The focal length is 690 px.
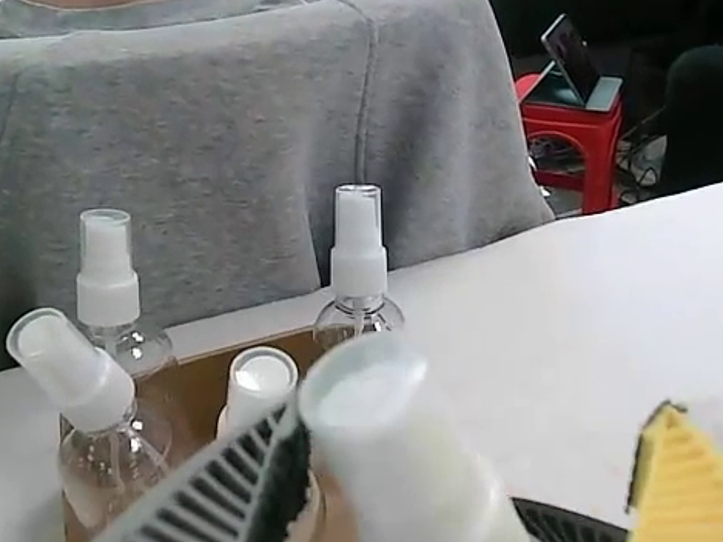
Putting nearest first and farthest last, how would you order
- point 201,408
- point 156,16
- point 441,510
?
1. point 441,510
2. point 201,408
3. point 156,16

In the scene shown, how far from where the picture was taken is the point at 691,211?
576 mm

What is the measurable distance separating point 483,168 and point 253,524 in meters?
0.438

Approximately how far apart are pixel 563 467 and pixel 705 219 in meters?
0.313

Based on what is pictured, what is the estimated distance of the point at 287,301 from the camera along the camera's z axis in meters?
0.475

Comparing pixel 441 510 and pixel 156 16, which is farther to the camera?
pixel 156 16

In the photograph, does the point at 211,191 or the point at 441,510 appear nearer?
the point at 441,510

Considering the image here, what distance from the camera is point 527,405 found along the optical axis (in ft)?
1.267

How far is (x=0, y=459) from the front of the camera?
365 millimetres

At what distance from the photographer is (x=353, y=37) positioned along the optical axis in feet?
1.386

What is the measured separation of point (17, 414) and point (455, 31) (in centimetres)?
35.2

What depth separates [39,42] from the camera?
372 millimetres

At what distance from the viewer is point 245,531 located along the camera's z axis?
93mm

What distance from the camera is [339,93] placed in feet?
1.433

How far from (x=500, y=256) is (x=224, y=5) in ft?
0.897

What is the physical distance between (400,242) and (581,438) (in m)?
0.197

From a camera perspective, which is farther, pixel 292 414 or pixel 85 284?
pixel 85 284

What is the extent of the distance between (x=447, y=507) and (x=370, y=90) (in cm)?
37.4

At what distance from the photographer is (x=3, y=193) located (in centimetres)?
38.9

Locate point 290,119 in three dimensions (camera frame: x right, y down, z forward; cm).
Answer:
(-4.3, -9.1, 42.0)

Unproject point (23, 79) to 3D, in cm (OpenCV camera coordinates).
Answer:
(-17.5, -10.0, 36.4)

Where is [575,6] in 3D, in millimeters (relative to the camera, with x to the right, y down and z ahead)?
(664, -819, 2181)

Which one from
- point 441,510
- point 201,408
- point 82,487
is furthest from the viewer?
point 201,408
